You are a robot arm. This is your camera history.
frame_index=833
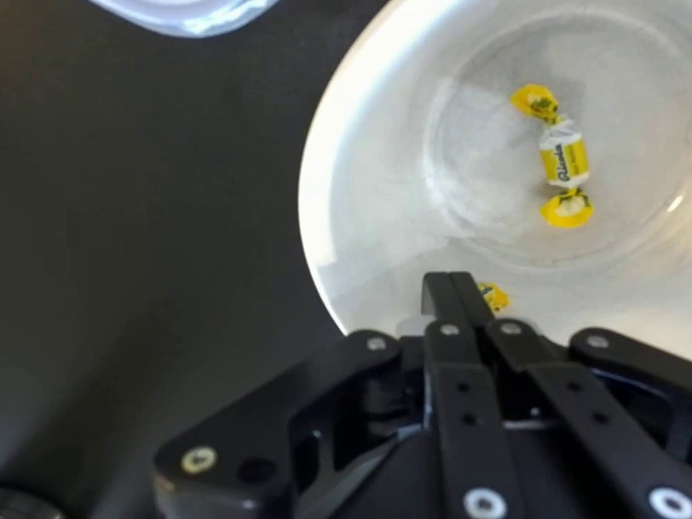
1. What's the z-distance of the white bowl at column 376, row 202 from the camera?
The depth of the white bowl at column 376, row 202 is 19.3cm.
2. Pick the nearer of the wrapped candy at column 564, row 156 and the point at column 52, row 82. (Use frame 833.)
Of the wrapped candy at column 564, row 156 and the point at column 52, row 82, the camera is closer to the wrapped candy at column 564, row 156.
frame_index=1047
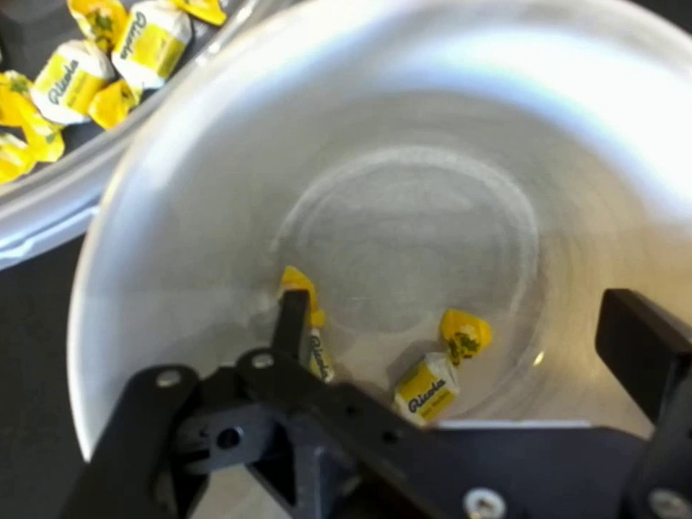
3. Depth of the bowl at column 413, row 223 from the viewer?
Seen from the camera, the bowl at column 413, row 223 lies at a depth of 17.5cm.
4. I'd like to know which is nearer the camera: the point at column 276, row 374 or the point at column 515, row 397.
Out of the point at column 276, row 374 and the point at column 515, row 397, closest to the camera is the point at column 276, row 374.
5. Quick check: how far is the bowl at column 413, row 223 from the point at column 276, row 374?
The actual distance between the bowl at column 413, row 223 and the point at column 276, row 374 is close to 8.3cm.
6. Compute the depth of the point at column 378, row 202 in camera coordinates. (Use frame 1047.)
By my estimate, the point at column 378, row 202 is 17.3cm from the camera.
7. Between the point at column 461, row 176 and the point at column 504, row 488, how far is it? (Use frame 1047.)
The direct distance between the point at column 504, row 488 and the point at column 461, row 176 works out to 11.5cm.
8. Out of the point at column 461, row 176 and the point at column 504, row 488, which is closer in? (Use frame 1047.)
Between the point at column 461, row 176 and the point at column 504, row 488, the one closer to the camera is the point at column 504, row 488.
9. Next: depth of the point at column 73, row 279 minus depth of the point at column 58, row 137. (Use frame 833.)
Behind the point at column 58, row 137, at a greater camera distance, sits the point at column 73, row 279, by 4.5cm.
